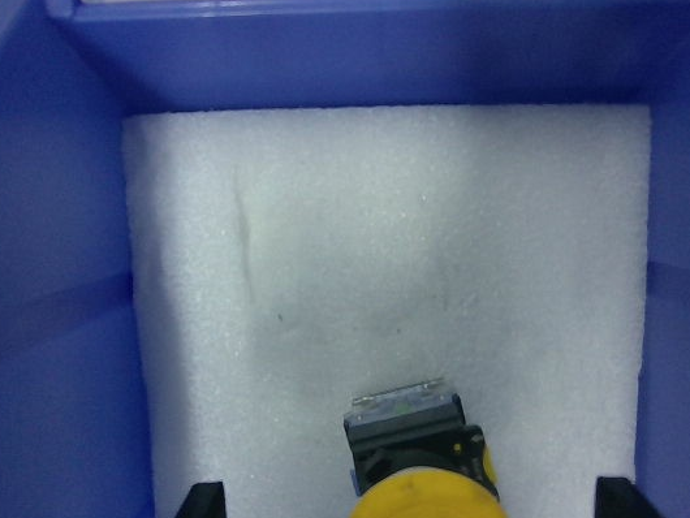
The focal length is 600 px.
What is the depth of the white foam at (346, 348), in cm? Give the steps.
True size ~ 16.7 cm
Opposite edges: (142, 348), (639, 348)
Size in the image = 639 - 142 = 497 px
Depth = focal length * true size / size in the image = 600 * 16.7 / 497 = 20.2 cm
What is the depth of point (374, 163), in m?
0.196
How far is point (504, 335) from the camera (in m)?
0.201
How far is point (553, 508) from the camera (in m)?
0.209
